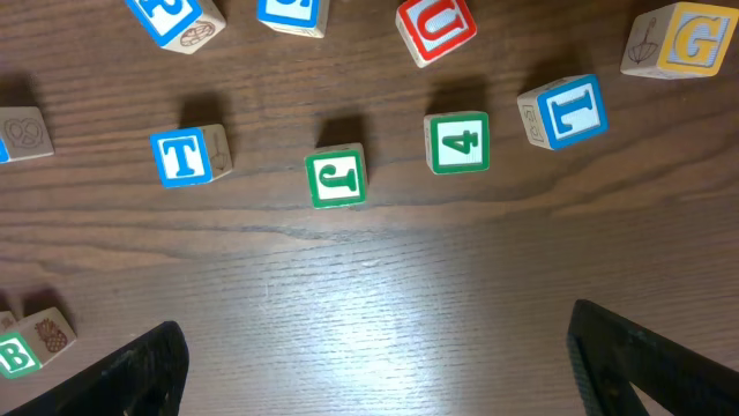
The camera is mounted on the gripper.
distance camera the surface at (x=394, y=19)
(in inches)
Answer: 8
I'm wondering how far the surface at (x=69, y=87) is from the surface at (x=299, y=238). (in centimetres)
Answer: 17
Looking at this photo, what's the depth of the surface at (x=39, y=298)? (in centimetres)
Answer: 27
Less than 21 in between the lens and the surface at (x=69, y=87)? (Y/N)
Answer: Y
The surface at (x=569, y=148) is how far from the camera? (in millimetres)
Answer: 224
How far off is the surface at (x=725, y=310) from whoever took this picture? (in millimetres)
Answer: 247
